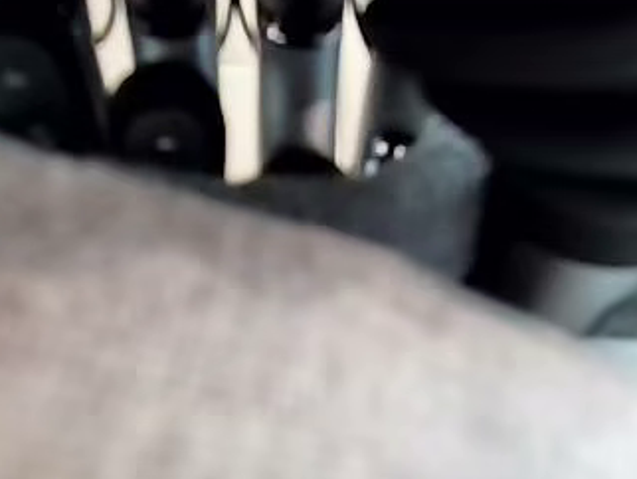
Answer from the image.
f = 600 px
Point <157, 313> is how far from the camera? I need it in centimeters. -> 6 centimeters
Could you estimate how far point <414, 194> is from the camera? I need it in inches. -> 3 inches
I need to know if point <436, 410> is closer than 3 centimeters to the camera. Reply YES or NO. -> NO
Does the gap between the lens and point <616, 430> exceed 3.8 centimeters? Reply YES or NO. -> YES
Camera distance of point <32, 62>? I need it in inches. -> 3 inches
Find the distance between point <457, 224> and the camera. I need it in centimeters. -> 8 centimeters
